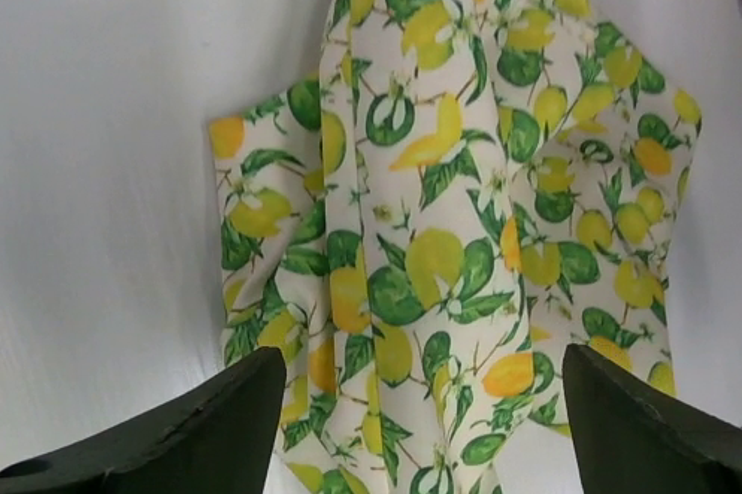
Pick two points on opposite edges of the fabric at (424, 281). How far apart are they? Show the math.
True span: about 19.5 cm
Edges: (223, 259), (663, 307)
Span in pixels = sqrt((663 - 223)^2 + (307 - 259)^2) = 443 px
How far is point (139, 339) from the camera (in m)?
0.234
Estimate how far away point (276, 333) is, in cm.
21.4
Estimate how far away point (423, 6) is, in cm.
20.5
